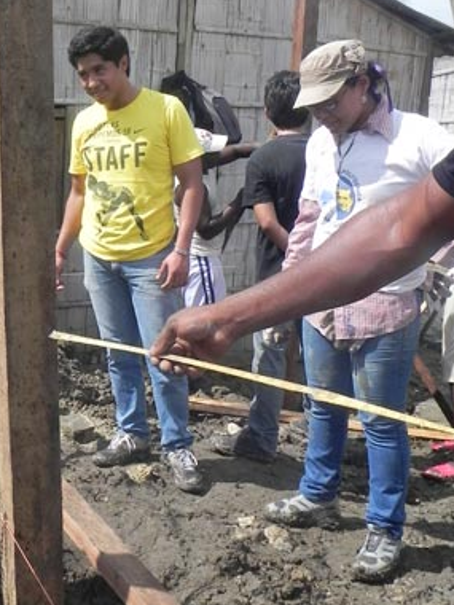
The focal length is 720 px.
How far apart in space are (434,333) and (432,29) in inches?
132

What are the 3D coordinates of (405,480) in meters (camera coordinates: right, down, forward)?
(0.72, 0.72, 3.12)

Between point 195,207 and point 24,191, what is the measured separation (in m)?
1.79

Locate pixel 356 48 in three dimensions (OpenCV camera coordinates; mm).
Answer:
(496, -974, 2733)

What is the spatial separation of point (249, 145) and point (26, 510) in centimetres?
324

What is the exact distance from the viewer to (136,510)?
3.58 metres

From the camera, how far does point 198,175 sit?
352 cm

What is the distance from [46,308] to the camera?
6.20 ft

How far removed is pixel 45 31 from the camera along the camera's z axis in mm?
1688

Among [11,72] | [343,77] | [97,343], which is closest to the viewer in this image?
[11,72]

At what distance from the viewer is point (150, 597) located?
2.33 meters

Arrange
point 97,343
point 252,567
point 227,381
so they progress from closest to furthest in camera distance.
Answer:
point 97,343 < point 252,567 < point 227,381

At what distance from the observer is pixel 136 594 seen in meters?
2.34

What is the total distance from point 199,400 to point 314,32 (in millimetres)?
2609

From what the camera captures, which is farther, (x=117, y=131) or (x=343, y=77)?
(x=117, y=131)

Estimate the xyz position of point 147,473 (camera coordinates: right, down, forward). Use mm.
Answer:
(-423, 892, 3908)

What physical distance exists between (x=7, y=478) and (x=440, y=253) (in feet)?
8.26

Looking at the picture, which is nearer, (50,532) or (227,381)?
(50,532)

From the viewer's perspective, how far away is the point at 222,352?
5.91ft

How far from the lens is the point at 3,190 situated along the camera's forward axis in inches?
68.5

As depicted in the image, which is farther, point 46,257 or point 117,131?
point 117,131

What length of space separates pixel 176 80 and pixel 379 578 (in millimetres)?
4185

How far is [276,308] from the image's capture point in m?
1.78
